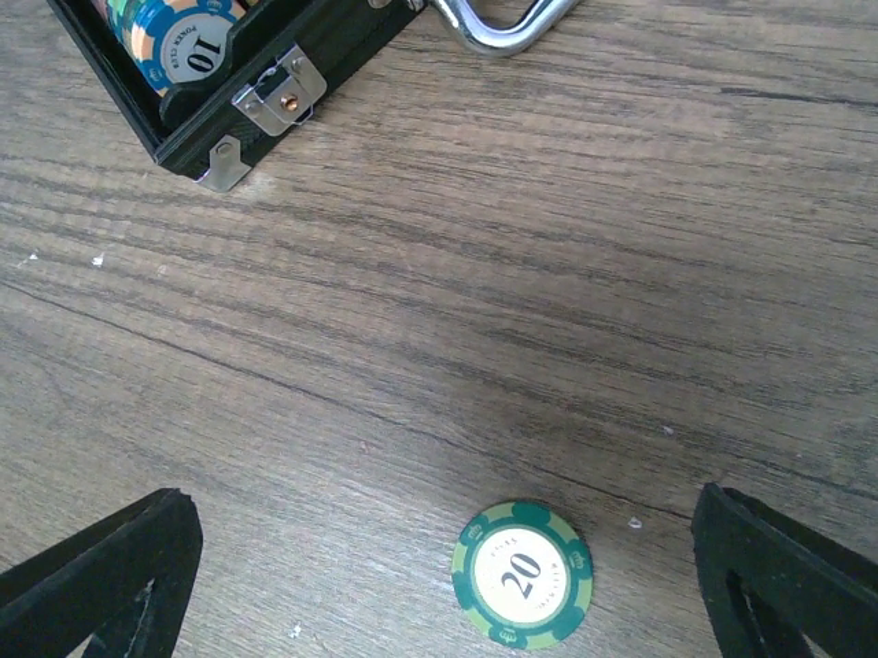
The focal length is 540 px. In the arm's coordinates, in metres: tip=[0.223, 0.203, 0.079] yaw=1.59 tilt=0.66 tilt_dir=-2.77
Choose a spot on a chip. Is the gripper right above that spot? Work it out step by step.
Chip: pixel (519, 562)
Where the gripper would land: (503, 482)
Gap right in the image ~ 0.005 m
Gap up in the image ~ -0.022 m
Image right, in the arm's axes = (cos(yaw), sin(yaw)) = (cos(1.59), sin(1.59)) = (-0.019, 1.000)
Image up, in the arm's axes = (-sin(yaw), cos(yaw)) = (-1.000, -0.019)
Move = gap right * image right + gap up * image up = 0.005 * (-0.019, 1.000) + (-0.022) * (-1.000, -0.019) = (0.022, 0.005) m
New position = tip + move = (0.223, 0.203) + (0.022, 0.005) = (0.245, 0.208) m
Length of the move = sqrt(0.022**2 + 0.005**2) = 0.023 m
Lined up (within 0.02 m)? 0.023 >= 0.02, so no
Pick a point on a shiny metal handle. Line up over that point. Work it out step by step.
Shiny metal handle: pixel (495, 41)
Where the gripper would land: (503, 482)
Gap right in the image ~ 0.003 m
Gap up in the image ~ 0.135 m
Image right, in the arm's axes = (cos(yaw), sin(yaw)) = (cos(1.59), sin(1.59)) = (-0.019, 1.000)
Image up, in the arm's axes = (-sin(yaw), cos(yaw)) = (-1.000, -0.019)
Move = gap right * image right + gap up * image up = 0.003 * (-0.019, 1.000) + 0.135 * (-1.000, -0.019) = (-0.135, 0.000) m
New position = tip + move = (0.223, 0.203) + (-0.135, 0.000) = (0.088, 0.203) m
Length of the move = sqrt((-0.135)**2 + 0.000**2) = 0.135 m
Lined up before the move (within 0.02 m)? 0.135 >= 0.02, so no
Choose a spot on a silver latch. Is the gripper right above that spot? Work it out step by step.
Silver latch: pixel (284, 95)
Where the gripper would land: (503, 482)
Gap right in the image ~ -0.062 m
Gap up in the image ~ 0.119 m
Image right, in the arm's axes = (cos(yaw), sin(yaw)) = (cos(1.59), sin(1.59)) = (-0.019, 1.000)
Image up, in the arm's axes = (-sin(yaw), cos(yaw)) = (-1.000, -0.019)
Move = gap right * image right + gap up * image up = -0.062 * (-0.019, 1.000) + 0.119 * (-1.000, -0.019) = (-0.118, -0.064) m
New position = tip + move = (0.223, 0.203) + (-0.118, -0.064) = (0.105, 0.139) m
Length of the move = sqrt((-0.118)**2 + (-0.064)**2) = 0.134 m
Lined up (within 0.02 m)? 0.134 >= 0.02, so no
